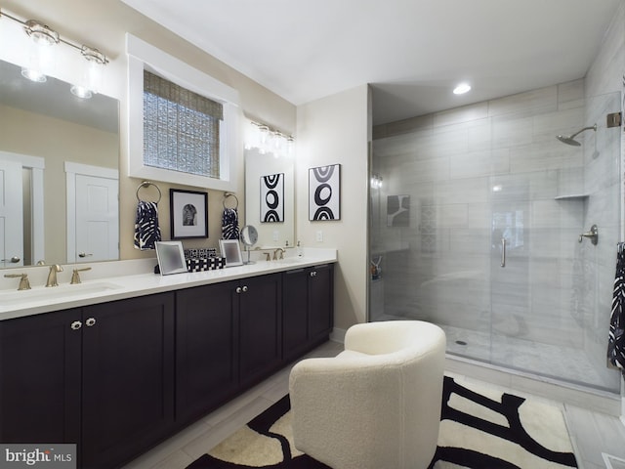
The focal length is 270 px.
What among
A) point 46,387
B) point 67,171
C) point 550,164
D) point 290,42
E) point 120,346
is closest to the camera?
point 46,387

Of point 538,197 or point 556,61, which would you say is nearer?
point 556,61

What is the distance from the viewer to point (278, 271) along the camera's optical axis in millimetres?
2156

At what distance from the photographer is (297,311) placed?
7.79 ft

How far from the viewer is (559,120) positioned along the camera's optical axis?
2.68m

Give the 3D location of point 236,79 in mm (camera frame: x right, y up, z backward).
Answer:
(-692, 1414, -2492)

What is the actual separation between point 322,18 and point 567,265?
307cm

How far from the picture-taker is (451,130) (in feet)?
10.7

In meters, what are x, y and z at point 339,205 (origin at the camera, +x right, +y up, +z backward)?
(0.28, 0.30, -2.86)

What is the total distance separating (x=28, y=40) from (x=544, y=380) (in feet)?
13.0

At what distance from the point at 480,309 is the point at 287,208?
2.45 meters

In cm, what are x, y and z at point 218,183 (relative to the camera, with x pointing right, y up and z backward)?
(-80, 44, -231)

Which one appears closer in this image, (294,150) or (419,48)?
(419,48)

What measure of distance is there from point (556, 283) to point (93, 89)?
4.10 metres

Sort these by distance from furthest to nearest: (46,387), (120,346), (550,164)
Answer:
(550,164) → (120,346) → (46,387)

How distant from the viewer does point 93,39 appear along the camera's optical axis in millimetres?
1641

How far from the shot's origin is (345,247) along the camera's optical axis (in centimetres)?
286

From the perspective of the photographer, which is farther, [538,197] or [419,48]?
[538,197]

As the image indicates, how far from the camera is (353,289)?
111 inches

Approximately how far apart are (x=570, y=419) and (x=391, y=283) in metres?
1.89

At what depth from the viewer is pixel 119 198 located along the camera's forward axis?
5.68ft

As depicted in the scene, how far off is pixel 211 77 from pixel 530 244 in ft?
11.3

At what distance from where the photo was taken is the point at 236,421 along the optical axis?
1688 millimetres
